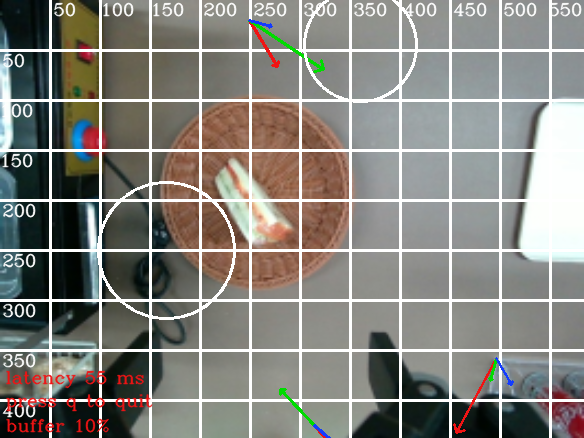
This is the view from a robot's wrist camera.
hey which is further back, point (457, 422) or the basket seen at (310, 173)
The basket seen at (310, 173)

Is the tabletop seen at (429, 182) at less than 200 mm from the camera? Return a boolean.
False

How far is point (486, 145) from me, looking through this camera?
575 mm

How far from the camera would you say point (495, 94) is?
561 mm

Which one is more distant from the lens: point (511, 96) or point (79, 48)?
Point (511, 96)

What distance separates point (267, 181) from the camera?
567 mm

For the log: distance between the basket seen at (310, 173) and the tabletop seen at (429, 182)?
199 mm

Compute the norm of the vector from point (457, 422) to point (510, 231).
599 mm

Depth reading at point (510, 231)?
600 mm

